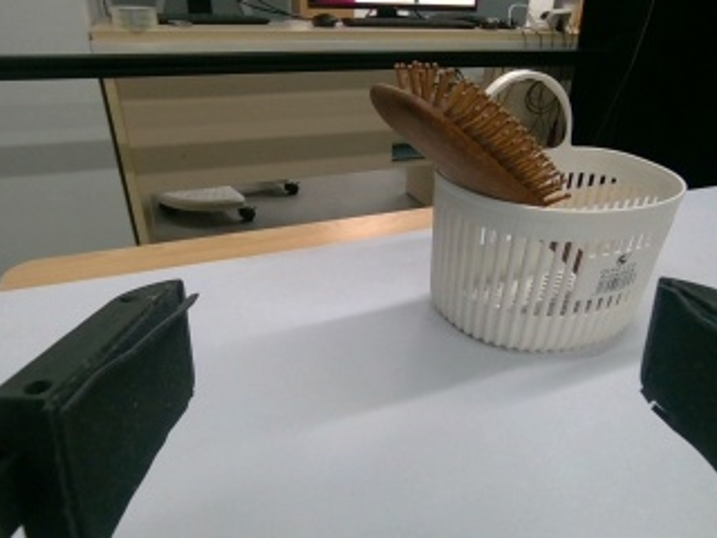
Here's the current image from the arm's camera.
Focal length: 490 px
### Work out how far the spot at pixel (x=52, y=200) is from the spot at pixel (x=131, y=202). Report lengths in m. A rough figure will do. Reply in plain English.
Just about 0.2 m.

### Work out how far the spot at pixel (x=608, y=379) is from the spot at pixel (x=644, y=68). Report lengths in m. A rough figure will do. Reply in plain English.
Just about 1.3 m.

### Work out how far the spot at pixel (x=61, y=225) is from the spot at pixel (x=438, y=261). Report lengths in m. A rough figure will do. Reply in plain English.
Just about 1.3 m.

